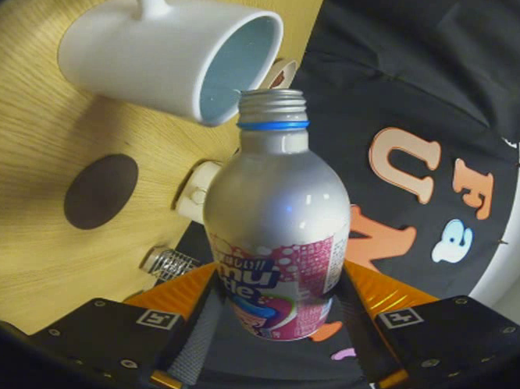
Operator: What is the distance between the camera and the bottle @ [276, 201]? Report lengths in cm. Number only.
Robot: 9.2
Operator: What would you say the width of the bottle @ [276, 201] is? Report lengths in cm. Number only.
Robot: 6.2
